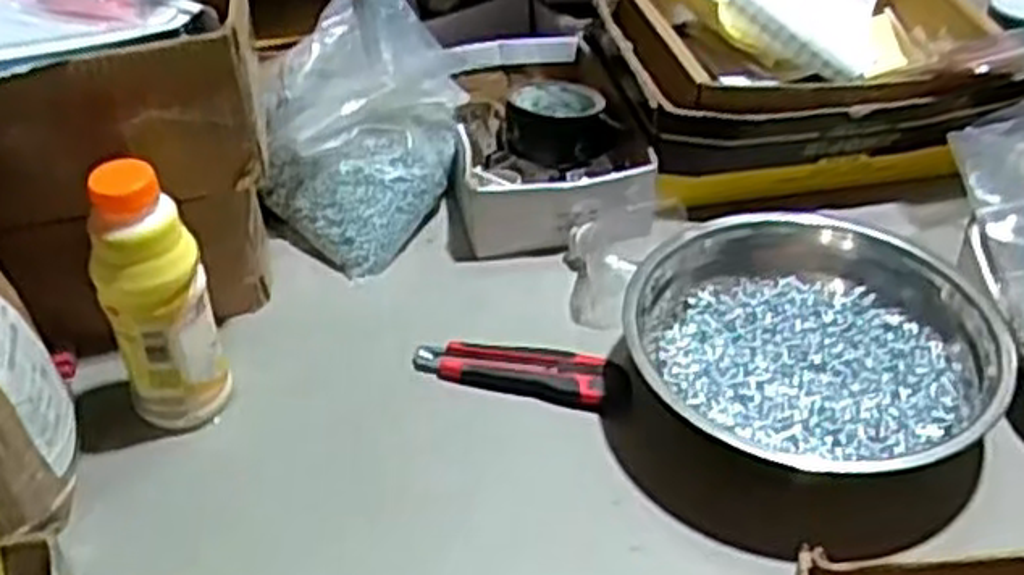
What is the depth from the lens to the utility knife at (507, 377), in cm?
76.9
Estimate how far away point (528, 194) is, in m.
0.911
